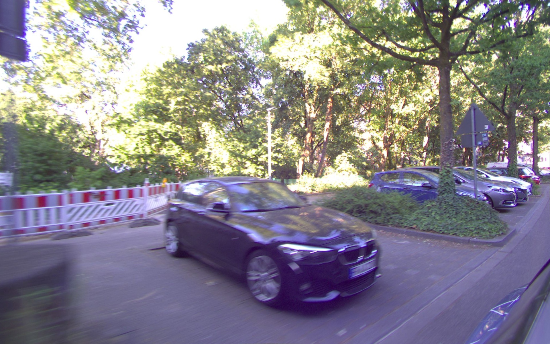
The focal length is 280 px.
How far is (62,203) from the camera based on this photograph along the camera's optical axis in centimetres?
689

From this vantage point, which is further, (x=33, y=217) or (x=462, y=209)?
(x=33, y=217)

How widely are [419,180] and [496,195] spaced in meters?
2.41

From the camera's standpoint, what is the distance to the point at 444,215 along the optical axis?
22.0ft

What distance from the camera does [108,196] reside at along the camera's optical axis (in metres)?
7.71

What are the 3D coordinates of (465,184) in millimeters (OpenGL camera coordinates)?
(5969, -461, -8754)

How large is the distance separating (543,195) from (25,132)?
24.1 meters

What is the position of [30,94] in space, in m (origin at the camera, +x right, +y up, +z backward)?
(-15.59, 4.63, -18.39)

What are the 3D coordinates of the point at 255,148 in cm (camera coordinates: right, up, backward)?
(-83, 101, -1512)

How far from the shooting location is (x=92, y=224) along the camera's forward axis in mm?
7349

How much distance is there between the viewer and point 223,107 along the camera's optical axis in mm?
16968

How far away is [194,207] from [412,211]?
5.89 m

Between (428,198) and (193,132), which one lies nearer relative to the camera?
(428,198)

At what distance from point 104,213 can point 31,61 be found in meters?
8.36

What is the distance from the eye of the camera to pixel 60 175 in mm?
10714

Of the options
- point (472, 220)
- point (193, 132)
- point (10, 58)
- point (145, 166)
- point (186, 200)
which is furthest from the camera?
point (193, 132)

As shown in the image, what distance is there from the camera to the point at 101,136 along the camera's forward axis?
37507mm

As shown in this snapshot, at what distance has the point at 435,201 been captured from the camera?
7083 mm

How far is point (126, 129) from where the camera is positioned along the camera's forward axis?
1380 cm

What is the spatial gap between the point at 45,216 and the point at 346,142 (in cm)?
1942

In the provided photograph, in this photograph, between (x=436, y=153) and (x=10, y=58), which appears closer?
(x=10, y=58)

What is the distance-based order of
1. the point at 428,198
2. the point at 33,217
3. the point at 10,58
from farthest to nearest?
the point at 33,217 → the point at 428,198 → the point at 10,58

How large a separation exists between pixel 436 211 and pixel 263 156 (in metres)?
9.84
